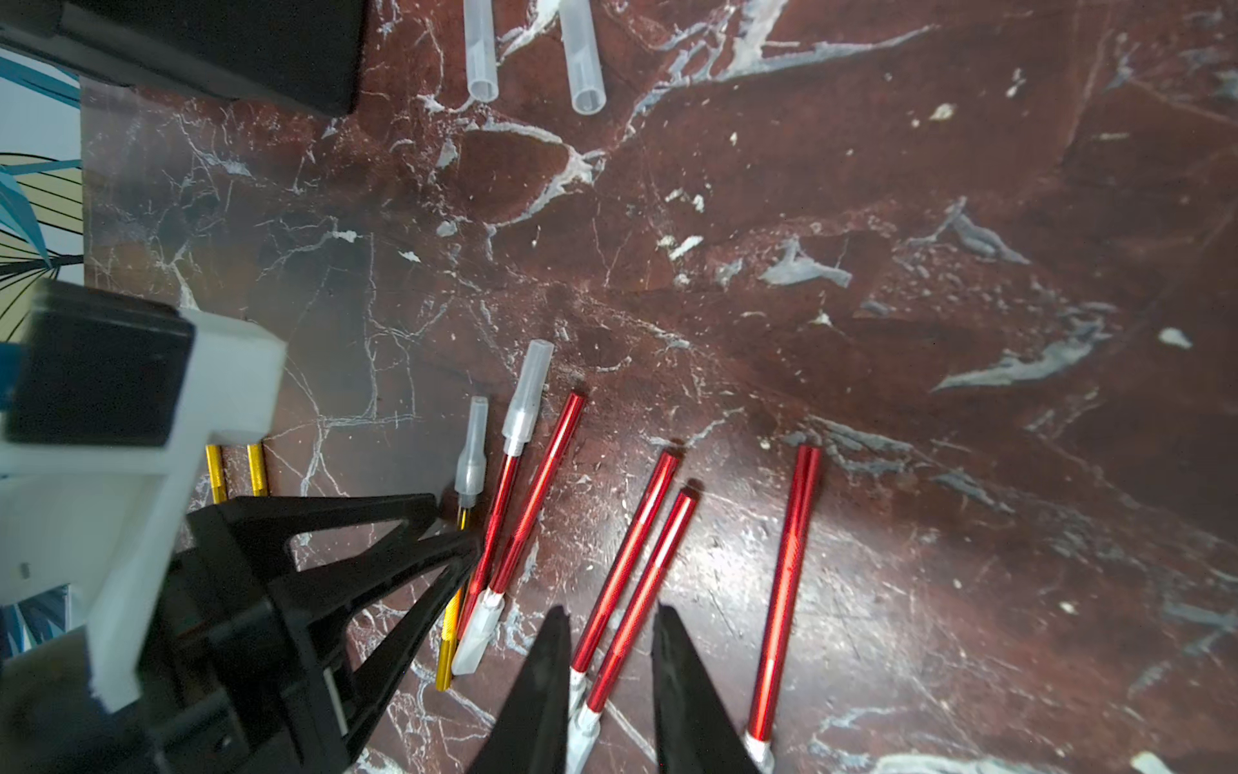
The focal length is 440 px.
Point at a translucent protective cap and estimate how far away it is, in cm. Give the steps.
Location: (471, 466)
Endpoints: (466, 507), (479, 396)
Size in pixels = sqrt((479 - 466)^2 + (507 - 396)^2) = 112 px
Physical size: about 4.9 cm
Distance from the camera = focal length * physical size / size in pixels = 440 * 4.9 / 112 = 19.2 cm
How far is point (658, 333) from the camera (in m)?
0.162
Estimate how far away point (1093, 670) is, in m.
0.114
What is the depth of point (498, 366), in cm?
19.8
